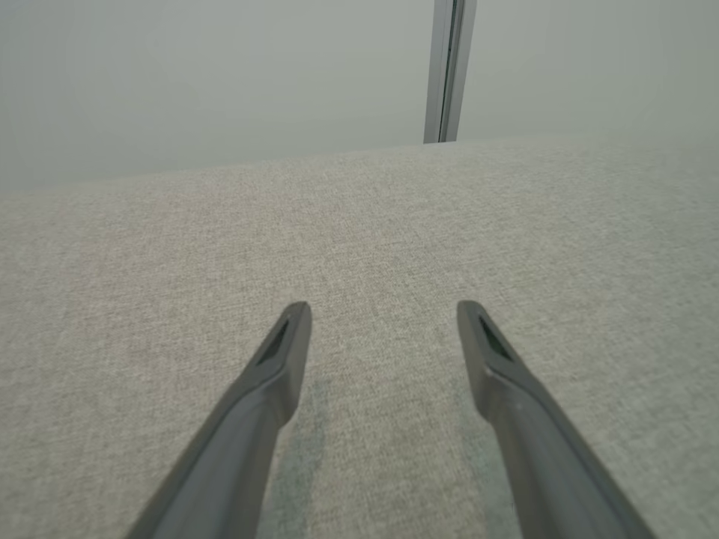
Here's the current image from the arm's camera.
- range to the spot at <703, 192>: 223 mm.
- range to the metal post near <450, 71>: 591 mm.
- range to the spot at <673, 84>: 670 mm.
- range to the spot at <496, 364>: 76 mm.
